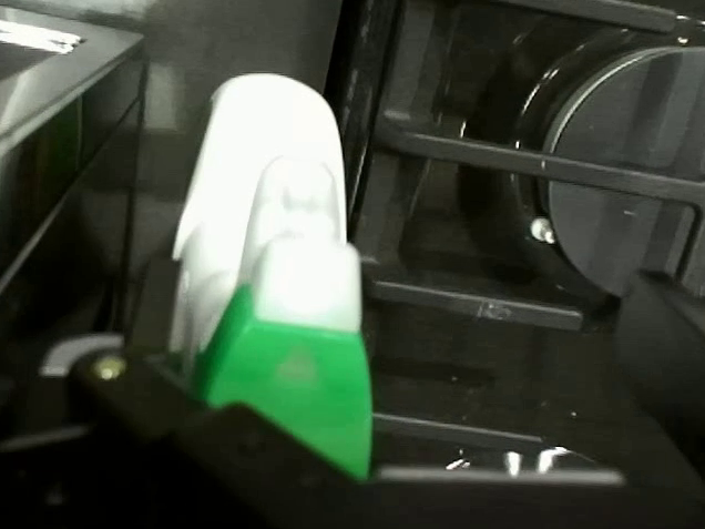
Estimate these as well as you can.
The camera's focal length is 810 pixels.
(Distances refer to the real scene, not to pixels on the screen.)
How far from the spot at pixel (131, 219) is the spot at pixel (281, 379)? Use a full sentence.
The vector from the spot at pixel (281, 379) to the spot at pixel (131, 219) has a length of 0.285 metres.

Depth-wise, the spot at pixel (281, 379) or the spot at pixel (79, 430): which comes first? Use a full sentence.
Checking the spot at pixel (281, 379) against the spot at pixel (79, 430), the one with less depth is the spot at pixel (79, 430).

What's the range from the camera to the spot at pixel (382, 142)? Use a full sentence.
In this image, the depth of the spot at pixel (382, 142) is roughly 0.318 metres.

